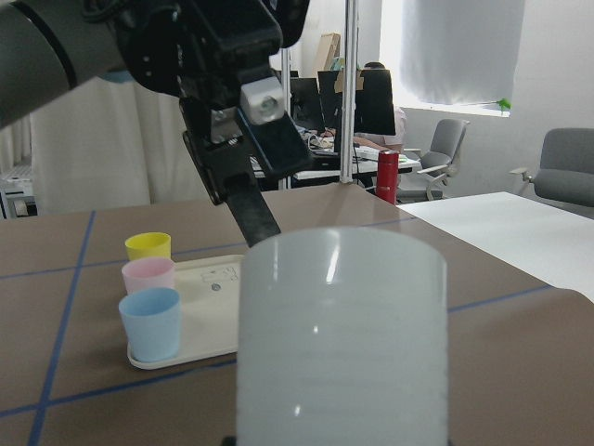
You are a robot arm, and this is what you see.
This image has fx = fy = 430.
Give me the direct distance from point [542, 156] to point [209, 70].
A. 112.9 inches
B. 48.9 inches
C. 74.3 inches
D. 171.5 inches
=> A. 112.9 inches
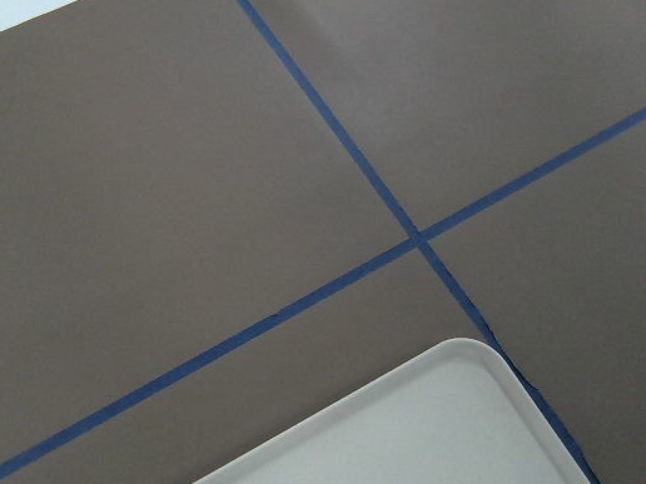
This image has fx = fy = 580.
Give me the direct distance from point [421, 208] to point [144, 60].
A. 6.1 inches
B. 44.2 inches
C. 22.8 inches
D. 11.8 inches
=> D. 11.8 inches
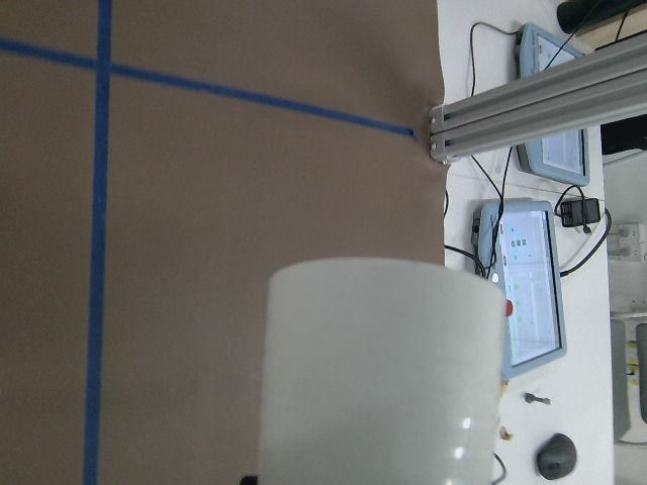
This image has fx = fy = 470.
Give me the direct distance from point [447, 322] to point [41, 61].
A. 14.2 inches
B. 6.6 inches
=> A. 14.2 inches
